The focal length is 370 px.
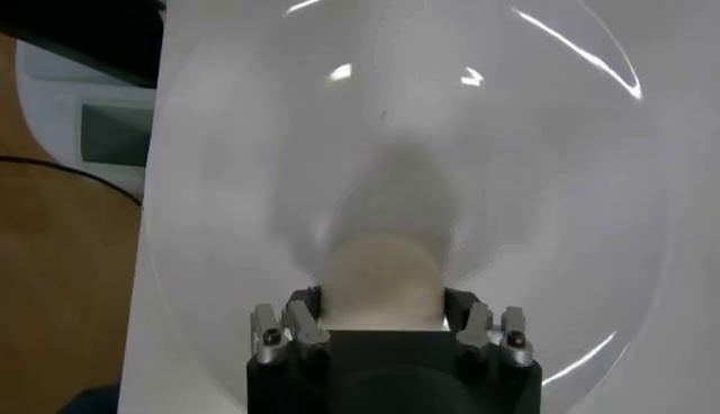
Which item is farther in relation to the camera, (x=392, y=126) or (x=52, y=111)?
(x=52, y=111)

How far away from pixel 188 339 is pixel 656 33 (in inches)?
14.49

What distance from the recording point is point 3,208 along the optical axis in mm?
1037

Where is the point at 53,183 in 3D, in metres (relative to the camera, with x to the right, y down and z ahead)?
(-0.881, -0.070, 1.034)

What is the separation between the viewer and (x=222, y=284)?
238 mm

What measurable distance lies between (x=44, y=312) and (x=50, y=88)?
0.634 metres

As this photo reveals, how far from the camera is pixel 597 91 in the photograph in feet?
0.752

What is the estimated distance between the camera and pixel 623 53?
24.6 cm

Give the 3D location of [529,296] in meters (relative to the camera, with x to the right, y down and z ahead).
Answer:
(0.107, 0.057, 0.238)

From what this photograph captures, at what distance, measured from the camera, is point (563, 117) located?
0.236m

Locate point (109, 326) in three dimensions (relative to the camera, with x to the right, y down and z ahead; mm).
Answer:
(-705, 327, 1011)

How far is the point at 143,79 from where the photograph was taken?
738 mm

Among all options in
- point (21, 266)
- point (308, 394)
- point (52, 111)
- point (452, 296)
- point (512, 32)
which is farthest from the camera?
point (21, 266)

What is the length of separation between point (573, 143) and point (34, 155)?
1.346 meters

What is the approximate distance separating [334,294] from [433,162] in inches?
4.17

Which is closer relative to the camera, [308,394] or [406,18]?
[308,394]

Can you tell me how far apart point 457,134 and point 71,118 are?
890 mm

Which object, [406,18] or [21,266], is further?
[21,266]

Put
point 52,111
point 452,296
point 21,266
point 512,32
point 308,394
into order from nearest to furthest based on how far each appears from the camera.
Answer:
point 308,394, point 452,296, point 512,32, point 52,111, point 21,266

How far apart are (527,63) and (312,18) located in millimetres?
141

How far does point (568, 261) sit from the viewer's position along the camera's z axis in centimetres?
23.7

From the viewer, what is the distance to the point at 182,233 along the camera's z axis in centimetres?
23.5

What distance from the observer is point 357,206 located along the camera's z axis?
9.59 inches
